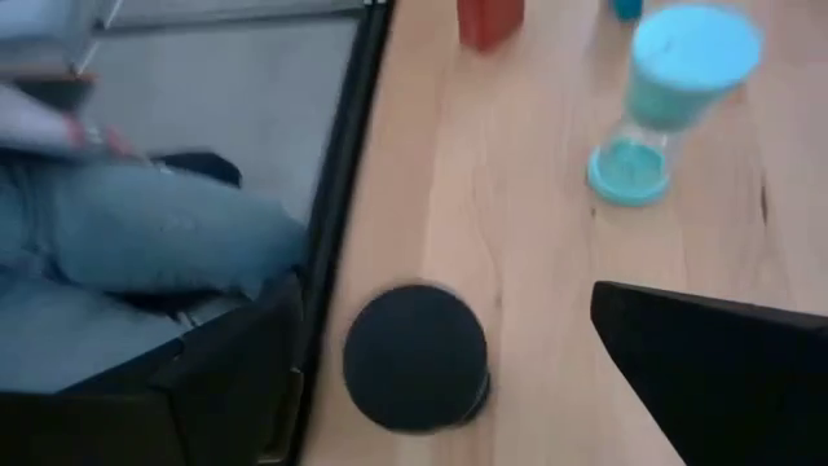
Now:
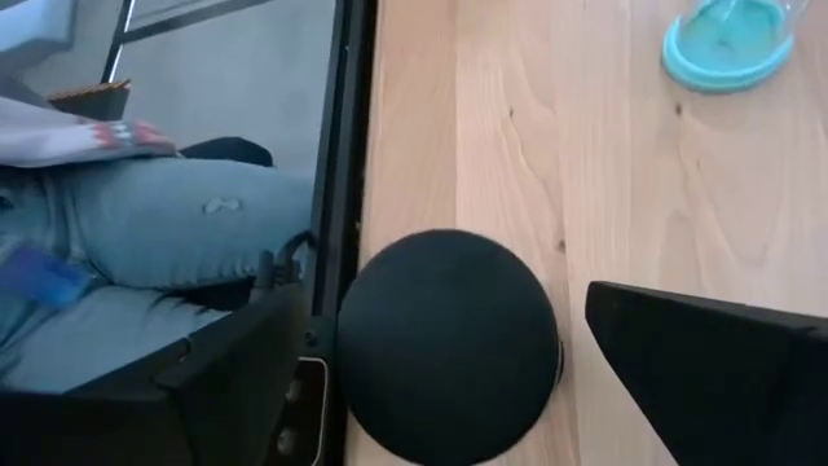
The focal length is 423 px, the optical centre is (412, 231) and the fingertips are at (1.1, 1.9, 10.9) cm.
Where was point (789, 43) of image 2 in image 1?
[666, 181]
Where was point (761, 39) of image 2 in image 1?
[650, 175]
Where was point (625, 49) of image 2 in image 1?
[562, 160]
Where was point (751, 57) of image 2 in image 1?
[642, 186]
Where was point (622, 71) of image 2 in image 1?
[558, 176]
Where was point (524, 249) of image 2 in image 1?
[471, 302]
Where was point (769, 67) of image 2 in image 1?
[653, 195]
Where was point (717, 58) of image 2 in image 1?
[621, 182]
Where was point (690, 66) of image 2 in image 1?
[603, 183]
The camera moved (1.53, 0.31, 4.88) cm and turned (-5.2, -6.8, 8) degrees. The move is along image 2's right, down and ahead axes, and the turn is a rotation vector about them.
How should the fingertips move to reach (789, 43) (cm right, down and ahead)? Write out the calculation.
In image 1: (666, 181)
Lens distortion: small
Corrected for the turn = (666, 181) rotated by (5.2, 6.8, -8) degrees = (732, 93)
Disparity in x = 732 − 789 = -57 px
Pixels from centre = 732 − 412 = 320 px
Depth = (focal length × move right − pixels from centre × move ahead) ÷ disparity = (423 × 1.53 − 320 × 4.88) ÷ (-57) = (647.19 − 1561.6) ÷ (-57) = -914.41 ÷ (-57) = 16.0 cm
Right of the camera ≈ 14.5 cm
Down from the camera ≈ -7.2 cm
Offset = (right, down, depth) − fingertips = (14.5, -7.2, 16.0) − (1.1, 1.9, 10.9) = (13.4, -9.1, 5.1) cm
Would the fingertips close on that exact spot? no
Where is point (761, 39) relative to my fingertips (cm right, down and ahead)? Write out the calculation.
In image 1: (650, 175)
Lens distortion: small
Corrected for the turn = (650, 175) rotated by (5.2, 6.8, -8) degrees = (713, 89)
Disparity in y = 89 − 39 = 50 px
Pixels from centre = 89 − 231 = -142 px
Depth = (focal length × move down − pixels from centre × move ahead) ÷ disparity = (423 × 0.31 − (-142) × 4.88) ÷ 50 = (131.13 − (-692.96)) ÷ 50 = 824.09 ÷ 50 = 16.5 cm
Right of the camera ≈ 13.8 cm
Down from the camera ≈ -7.6 cm
Offset = (right, down, depth) − fingertips = (13.8, -7.6, 16.5) − (1.1, 1.9, 10.9) = (12.7, -9.5, 5.6) cm
Would the fingertips close on that exact spot? no
